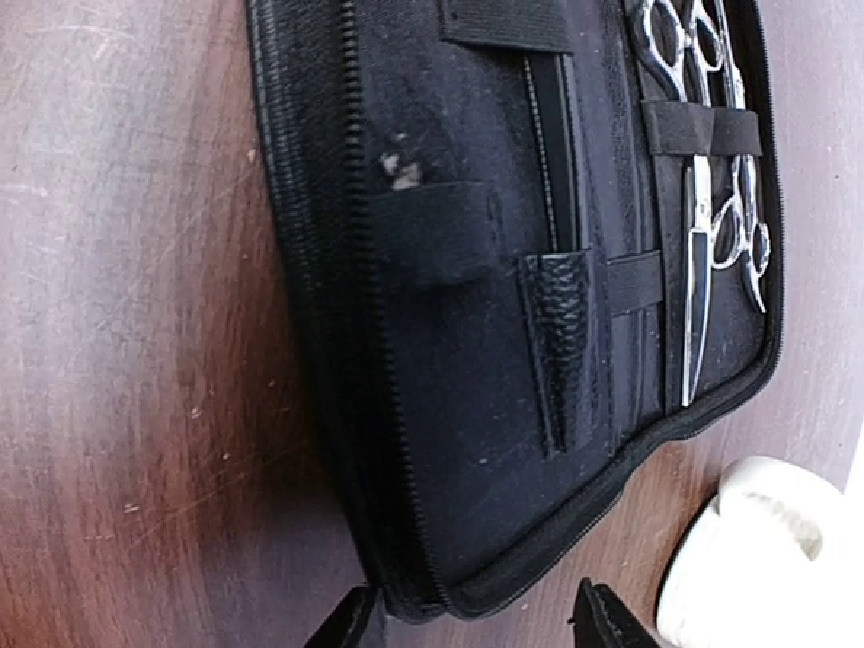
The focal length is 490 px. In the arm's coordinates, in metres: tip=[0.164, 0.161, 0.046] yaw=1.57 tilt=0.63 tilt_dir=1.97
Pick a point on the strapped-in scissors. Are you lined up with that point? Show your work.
Strapped-in scissors: at (684, 32)
Where the gripper would land, going straight down: (444, 577)
Offset right in the picture ≈ 0.108 m
Offset up in the picture ≈ 0.154 m
Picture right, in the arm's axes = (cos(yaw), sin(yaw)) = (cos(1.57), sin(1.57)) = (0.001, 1.000)
Picture up, in the arm's axes = (-sin(yaw), cos(yaw)) = (-1.000, 0.001)
Move = offset right * picture right + offset up * picture up = 0.108 * (0.001, 1.000) + 0.154 * (-1.000, 0.001) = (-0.154, 0.108) m
Goal = tip + move = (0.164, 0.161) + (-0.154, 0.108) = (0.010, 0.269) m
Length of the move = sqrt((-0.154)^2 + 0.108^2) = 0.188 m
Lined up (within 0.02 m)? 0.188 >= 0.02, so no
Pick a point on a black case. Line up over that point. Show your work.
Black case: at (476, 159)
Where the gripper would land, going straight down: (444, 577)
Offset right in the picture ≈ 0.015 m
Offset up in the picture ≈ 0.091 m
Picture right, in the arm's axes = (cos(yaw), sin(yaw)) = (cos(1.57), sin(1.57)) = (0.001, 1.000)
Picture up, in the arm's axes = (-sin(yaw), cos(yaw)) = (-1.000, 0.001)
Move = offset right * picture right + offset up * picture up = 0.015 * (0.001, 1.000) + 0.091 * (-1.000, 0.001) = (-0.091, 0.015) m
Goal = tip + move = (0.164, 0.161) + (-0.091, 0.015) = (0.073, 0.176) m
Length of the move = sqrt((-0.091)^2 + 0.015^2) = 0.092 m
Lined up before the move (within 0.02 m)? 0.092 >= 0.02, so no
